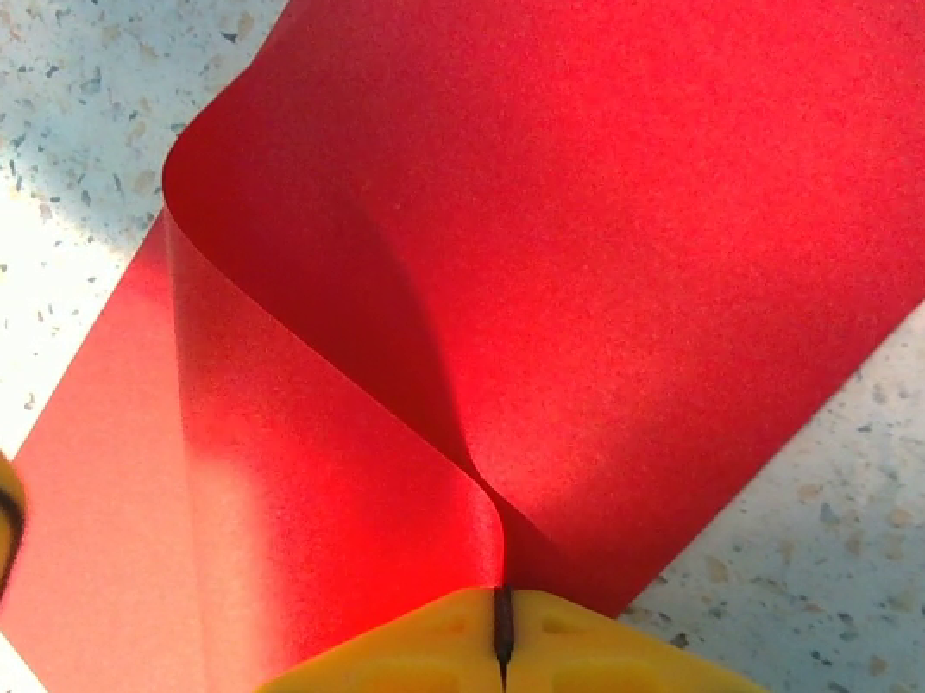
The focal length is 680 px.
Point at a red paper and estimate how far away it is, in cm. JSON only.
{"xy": [541, 235], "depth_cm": 9.2}
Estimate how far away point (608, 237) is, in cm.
8.9
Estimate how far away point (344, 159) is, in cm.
10.1
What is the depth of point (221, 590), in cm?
10.9
